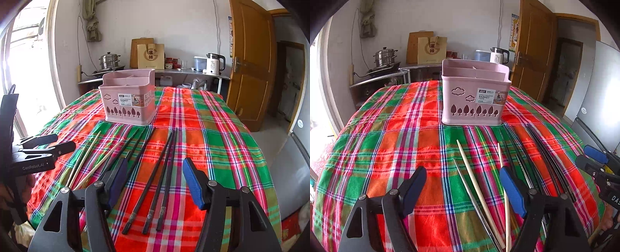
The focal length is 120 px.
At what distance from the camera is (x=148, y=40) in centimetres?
125.1

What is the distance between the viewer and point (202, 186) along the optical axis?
7.4 centimetres

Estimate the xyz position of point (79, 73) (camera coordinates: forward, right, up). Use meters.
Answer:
(1.198, -0.972, 0.738)

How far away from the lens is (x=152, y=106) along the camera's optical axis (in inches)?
13.21

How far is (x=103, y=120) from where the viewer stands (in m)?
0.352

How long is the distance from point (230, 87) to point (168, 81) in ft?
2.552

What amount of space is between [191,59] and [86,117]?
151.5 centimetres

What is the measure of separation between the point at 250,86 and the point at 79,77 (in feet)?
7.072

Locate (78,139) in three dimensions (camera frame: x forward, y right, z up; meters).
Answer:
(0.277, -0.205, -0.026)

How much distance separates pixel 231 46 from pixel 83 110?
1.865m

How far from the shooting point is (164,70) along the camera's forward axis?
3.947 feet

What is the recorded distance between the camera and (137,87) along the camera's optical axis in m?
0.263

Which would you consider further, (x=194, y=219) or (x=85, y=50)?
(x=85, y=50)

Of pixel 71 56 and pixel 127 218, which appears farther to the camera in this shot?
pixel 71 56

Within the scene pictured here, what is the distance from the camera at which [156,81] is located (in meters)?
1.489

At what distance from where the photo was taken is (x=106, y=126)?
0.321m

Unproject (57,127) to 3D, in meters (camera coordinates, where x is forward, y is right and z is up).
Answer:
(0.329, -0.352, 0.010)

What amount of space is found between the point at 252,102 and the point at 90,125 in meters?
1.702

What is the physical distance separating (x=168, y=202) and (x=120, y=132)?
0.205 meters

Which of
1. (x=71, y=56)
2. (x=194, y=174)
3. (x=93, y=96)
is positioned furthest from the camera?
(x=71, y=56)

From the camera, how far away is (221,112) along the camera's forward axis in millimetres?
372

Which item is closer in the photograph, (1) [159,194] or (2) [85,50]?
(1) [159,194]

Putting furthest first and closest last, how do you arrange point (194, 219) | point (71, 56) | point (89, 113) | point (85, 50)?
point (85, 50) → point (71, 56) → point (89, 113) → point (194, 219)
